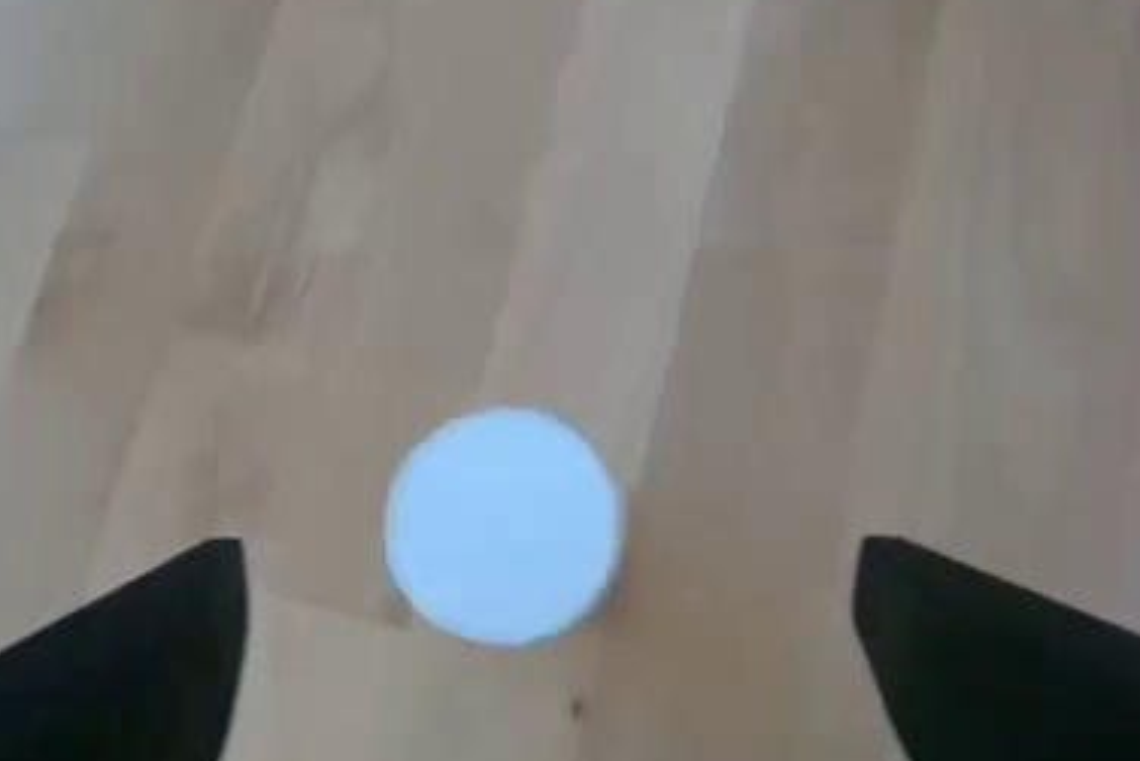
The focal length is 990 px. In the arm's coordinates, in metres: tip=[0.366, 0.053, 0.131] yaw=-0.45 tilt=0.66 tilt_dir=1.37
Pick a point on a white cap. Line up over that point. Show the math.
White cap: at (504, 526)
Going straight down, the gripper lands at: (618, 649)
Error right in the picture ~ -0.017 m
Error up in the picture ~ 0.019 m
Picture right, in the arm's axes = (cos(yaw), sin(yaw)) = (cos(-0.45), sin(-0.45)) = (0.900, -0.435)
Picture up, in the arm's axes = (-sin(yaw), cos(yaw)) = (0.435, 0.900)
Move = error right * picture right + error up * picture up = -0.017 * (0.900, -0.435) + 0.019 * (0.435, 0.900) = (-0.007, 0.024) m
Goal = tip + move = (0.366, 0.053) + (-0.007, 0.024) = (0.359, 0.077) m
Length of the move = sqrt((-0.007)**2 + 0.024**2) = 0.025 m
Already lined up (within 0.02 m)? 0.025 >= 0.02, so no
